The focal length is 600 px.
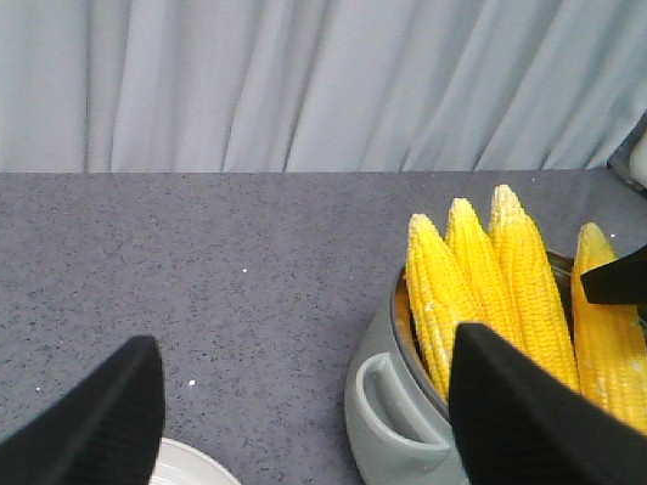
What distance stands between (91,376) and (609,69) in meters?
0.919

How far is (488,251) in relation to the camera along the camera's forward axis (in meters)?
0.460

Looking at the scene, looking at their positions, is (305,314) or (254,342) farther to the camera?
(305,314)

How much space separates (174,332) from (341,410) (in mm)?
157

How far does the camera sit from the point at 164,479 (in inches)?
16.06

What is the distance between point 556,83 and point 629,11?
0.401 ft

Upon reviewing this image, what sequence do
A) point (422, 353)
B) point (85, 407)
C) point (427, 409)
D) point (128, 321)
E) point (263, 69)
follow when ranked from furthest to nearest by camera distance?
1. point (263, 69)
2. point (128, 321)
3. point (422, 353)
4. point (427, 409)
5. point (85, 407)

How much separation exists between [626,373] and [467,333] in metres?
0.381

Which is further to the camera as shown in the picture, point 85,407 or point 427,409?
point 427,409

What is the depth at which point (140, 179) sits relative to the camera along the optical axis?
68.2cm

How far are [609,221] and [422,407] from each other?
630mm

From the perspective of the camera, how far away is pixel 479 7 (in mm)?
708

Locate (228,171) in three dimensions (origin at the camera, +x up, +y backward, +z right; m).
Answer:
(0.087, -0.739, -0.118)

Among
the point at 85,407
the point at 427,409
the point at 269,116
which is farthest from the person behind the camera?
the point at 269,116

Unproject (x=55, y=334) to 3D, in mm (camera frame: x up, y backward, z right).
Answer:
(-75, -493, -219)

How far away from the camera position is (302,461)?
1.515ft

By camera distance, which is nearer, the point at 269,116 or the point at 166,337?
the point at 166,337

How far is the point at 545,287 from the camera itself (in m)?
0.464

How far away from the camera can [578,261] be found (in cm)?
48.4

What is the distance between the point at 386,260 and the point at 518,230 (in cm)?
22.1

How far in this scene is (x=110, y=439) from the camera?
0.089 metres

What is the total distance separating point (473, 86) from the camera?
809 mm

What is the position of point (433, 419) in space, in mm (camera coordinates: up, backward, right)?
(-103, -361, 64)
